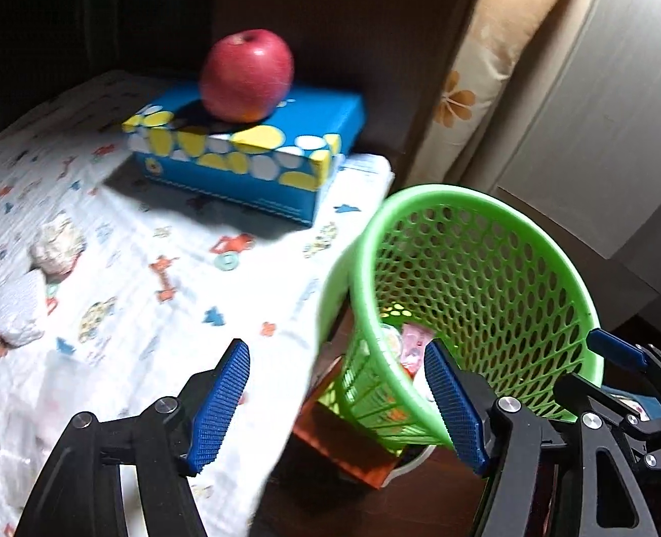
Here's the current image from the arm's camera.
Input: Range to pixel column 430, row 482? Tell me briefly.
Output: It's 66.1 centimetres away.
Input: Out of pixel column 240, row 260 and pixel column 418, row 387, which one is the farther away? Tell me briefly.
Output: That's pixel column 418, row 387.
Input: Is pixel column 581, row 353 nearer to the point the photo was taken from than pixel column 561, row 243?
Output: yes
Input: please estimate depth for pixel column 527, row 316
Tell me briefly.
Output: Pixel column 527, row 316 sits about 32.9 centimetres away.
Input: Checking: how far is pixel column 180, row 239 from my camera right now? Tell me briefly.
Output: It's 27.6 centimetres away.
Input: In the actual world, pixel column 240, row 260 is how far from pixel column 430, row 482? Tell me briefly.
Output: Straight line: 78.3 centimetres.
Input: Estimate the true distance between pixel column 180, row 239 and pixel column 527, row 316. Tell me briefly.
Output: Roughly 40.1 centimetres in a straight line.
